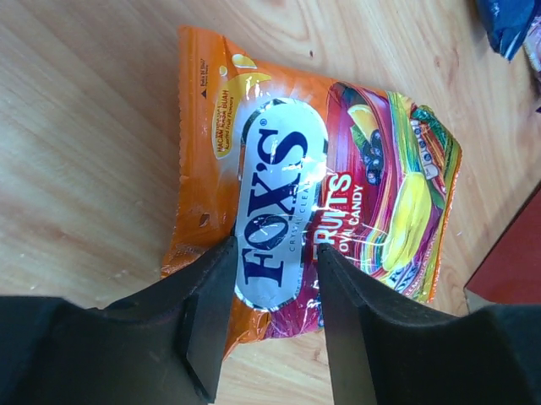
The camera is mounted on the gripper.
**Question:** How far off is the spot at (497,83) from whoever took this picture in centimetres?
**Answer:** 26.1

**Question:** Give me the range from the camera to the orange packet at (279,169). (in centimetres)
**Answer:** 12.6

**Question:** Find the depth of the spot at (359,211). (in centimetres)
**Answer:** 14.8

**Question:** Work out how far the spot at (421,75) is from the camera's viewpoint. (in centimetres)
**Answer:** 20.1

